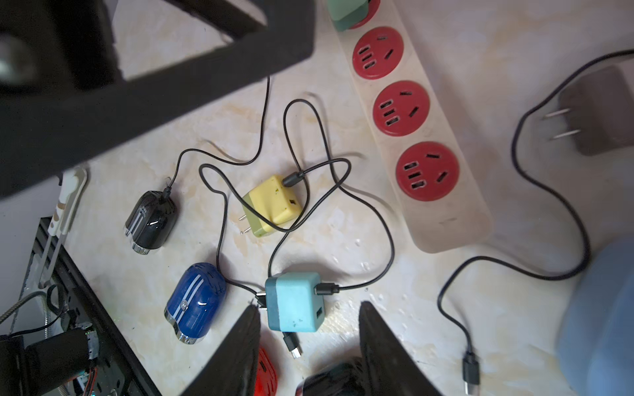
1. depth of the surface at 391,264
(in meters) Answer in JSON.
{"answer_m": 0.179}
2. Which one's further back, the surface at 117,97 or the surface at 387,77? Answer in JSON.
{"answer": "surface at 387,77"}
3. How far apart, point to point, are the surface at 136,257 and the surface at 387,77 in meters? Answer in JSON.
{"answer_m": 0.386}
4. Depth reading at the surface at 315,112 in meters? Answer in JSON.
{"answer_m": 0.212}
